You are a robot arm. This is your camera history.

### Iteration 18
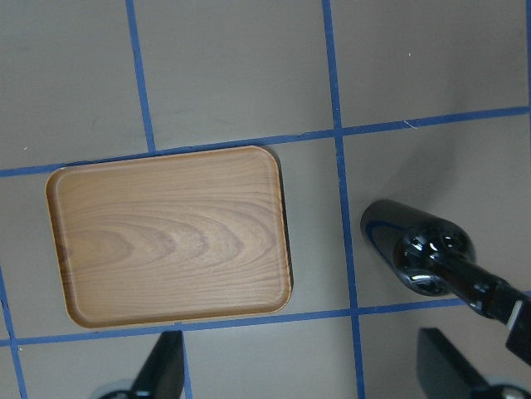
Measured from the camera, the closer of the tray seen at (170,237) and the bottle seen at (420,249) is the bottle.
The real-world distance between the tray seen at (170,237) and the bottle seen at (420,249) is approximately 32.2cm.
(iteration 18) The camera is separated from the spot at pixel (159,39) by 48.9cm.

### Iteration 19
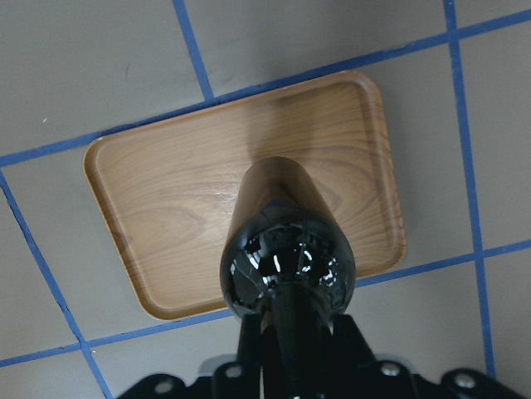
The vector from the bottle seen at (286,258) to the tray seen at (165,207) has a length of 27.0cm.
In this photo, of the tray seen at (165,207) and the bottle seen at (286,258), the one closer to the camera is the bottle.
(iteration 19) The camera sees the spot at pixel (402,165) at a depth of 40.7cm.
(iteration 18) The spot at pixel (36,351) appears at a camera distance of 55.0cm.

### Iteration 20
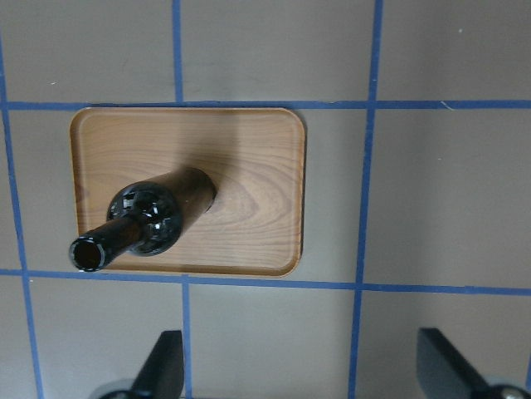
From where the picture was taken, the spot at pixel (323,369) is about 55.7cm away.
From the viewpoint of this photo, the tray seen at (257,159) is 50.1cm away.
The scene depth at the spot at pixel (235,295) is 54.5cm.
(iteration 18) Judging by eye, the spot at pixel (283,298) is 52.1cm from the camera.
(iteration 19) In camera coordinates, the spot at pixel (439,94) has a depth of 38.5cm.
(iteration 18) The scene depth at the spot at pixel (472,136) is 48.7cm.
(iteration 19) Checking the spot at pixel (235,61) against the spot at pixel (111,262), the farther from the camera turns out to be the spot at pixel (111,262).
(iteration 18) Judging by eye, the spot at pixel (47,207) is 51.5cm from the camera.
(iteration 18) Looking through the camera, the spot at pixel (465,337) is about 52.1cm away.
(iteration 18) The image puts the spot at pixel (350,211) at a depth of 50.6cm.
